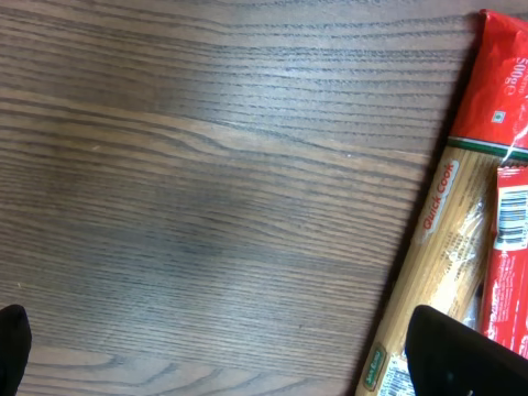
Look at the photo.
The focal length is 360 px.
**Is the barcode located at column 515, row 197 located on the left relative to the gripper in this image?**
No.

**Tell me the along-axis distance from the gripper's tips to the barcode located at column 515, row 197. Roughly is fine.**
3in.

